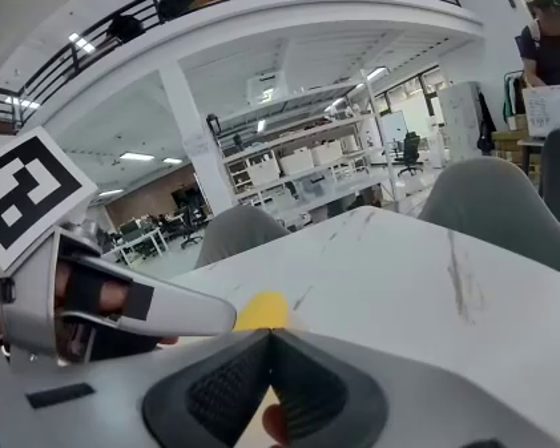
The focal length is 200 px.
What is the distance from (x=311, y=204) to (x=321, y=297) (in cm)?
212.7

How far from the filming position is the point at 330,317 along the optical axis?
0.660 feet

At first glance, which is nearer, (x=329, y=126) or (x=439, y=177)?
(x=439, y=177)

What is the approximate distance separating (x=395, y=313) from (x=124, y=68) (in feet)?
9.358

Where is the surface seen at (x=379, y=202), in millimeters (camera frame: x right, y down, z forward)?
(1262, -275, 2422)

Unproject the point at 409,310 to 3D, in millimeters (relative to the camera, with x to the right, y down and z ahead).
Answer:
(128, 84, 171)

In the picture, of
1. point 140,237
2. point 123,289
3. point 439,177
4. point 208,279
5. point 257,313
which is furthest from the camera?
point 140,237

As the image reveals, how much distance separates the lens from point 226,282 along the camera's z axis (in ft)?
1.137

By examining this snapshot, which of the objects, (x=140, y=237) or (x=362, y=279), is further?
(x=140, y=237)

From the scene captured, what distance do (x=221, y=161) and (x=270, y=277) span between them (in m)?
1.954

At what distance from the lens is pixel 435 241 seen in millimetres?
248

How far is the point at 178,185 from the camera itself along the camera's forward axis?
5.489 metres

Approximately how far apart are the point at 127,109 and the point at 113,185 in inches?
153.13

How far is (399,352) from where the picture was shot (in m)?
0.135

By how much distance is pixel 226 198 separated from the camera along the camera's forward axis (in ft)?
6.695

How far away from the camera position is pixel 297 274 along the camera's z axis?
302 mm

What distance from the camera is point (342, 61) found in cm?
337.4

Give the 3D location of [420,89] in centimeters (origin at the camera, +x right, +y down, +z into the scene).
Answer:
(355.1, -338.1, 399.2)

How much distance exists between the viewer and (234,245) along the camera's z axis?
776mm

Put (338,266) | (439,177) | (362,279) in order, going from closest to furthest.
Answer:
(362,279) → (338,266) → (439,177)

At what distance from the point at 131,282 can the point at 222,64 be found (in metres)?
3.336

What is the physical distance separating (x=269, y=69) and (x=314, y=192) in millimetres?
2439

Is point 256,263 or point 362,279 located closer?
point 362,279
